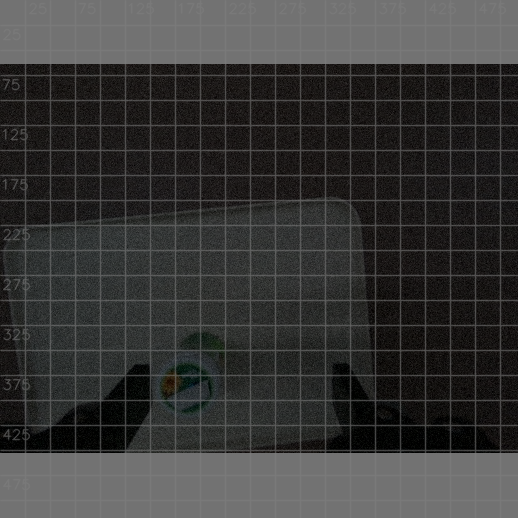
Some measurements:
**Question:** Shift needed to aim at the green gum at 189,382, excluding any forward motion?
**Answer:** 5.4 centimeters to the left, 6.7 centimeters down

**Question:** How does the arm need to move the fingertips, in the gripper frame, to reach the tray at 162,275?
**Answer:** 10.3 centimeters to the left, 1.1 centimeters up, 19.3 centimeters forward

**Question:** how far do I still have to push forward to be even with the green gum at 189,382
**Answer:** ~10.5 centimeters

